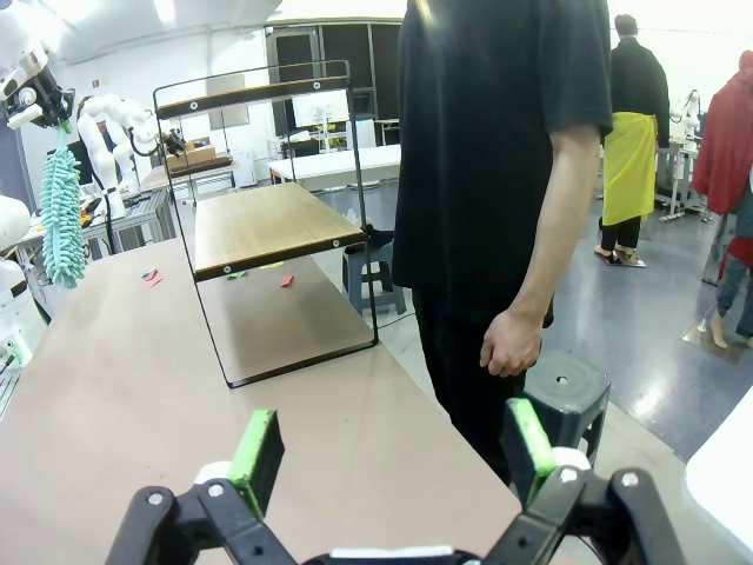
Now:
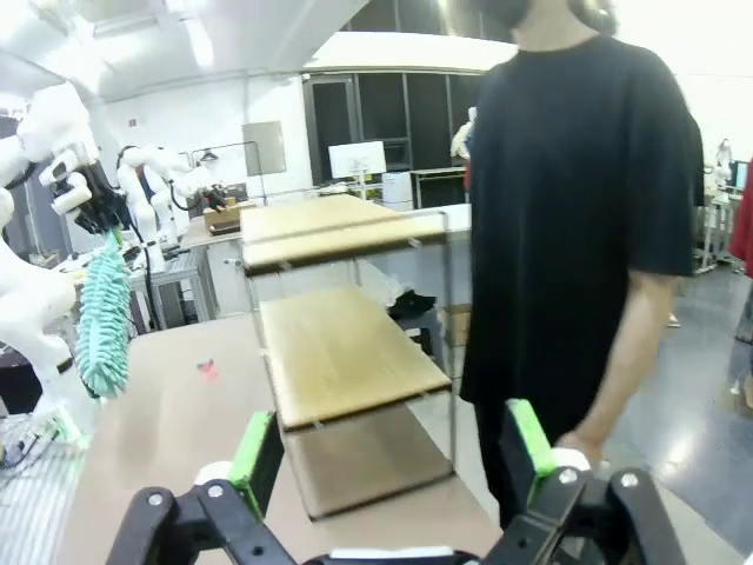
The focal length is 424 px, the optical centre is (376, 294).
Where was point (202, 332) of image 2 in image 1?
[151, 250]
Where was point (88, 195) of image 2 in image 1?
[39, 112]
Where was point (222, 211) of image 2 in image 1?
[181, 155]
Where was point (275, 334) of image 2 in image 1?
[206, 218]
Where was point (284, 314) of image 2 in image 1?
[219, 206]
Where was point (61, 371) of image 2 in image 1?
[15, 294]
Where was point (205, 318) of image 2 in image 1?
hidden
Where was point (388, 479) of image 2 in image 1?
[312, 350]
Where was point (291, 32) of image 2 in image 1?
out of view
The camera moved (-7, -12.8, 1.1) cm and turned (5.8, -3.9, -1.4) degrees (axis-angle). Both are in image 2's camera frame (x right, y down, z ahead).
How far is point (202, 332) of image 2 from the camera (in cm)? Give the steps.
Match in image 1: (151, 250)
Lens distortion: too large to triangulate
Estimated depth ≈ 108.9 cm
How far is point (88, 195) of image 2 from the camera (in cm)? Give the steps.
Match in image 1: (39, 112)
Lens distortion: too large to triangulate
Estimated depth ≈ 62.3 cm
